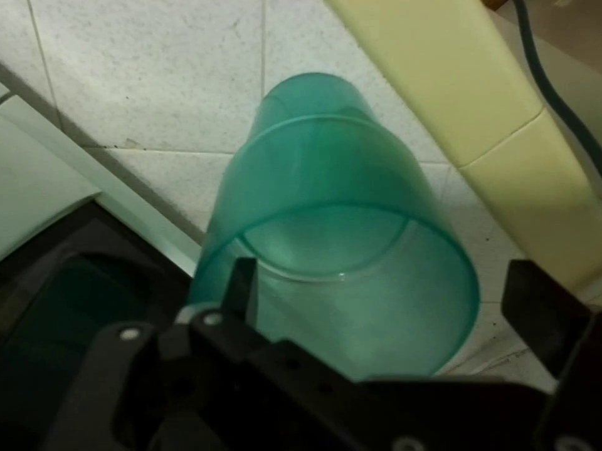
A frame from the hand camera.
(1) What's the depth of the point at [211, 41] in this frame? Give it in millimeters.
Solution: 220 millimeters, roughly.
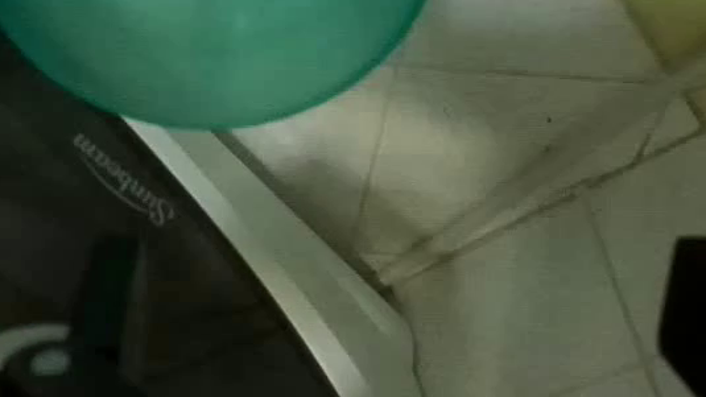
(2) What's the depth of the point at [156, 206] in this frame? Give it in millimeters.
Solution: 316 millimeters, roughly.
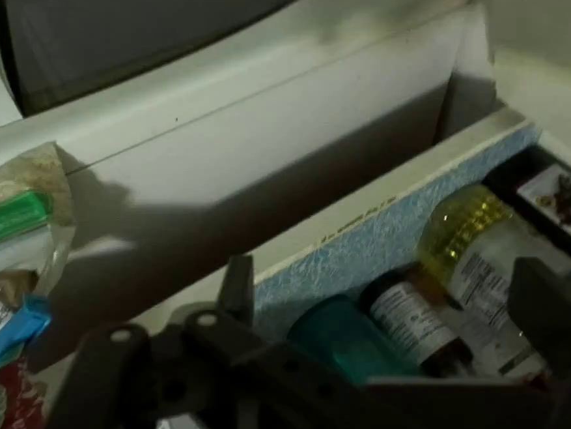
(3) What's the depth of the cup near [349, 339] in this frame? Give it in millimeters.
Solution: 367 millimeters, roughly.
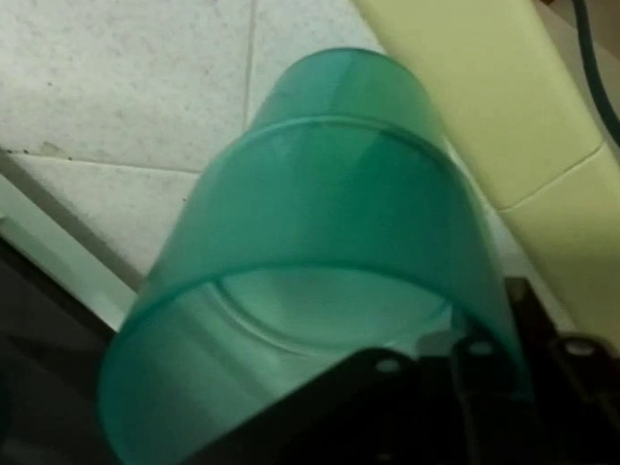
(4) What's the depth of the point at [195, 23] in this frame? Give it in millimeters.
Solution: 237 millimeters, roughly.
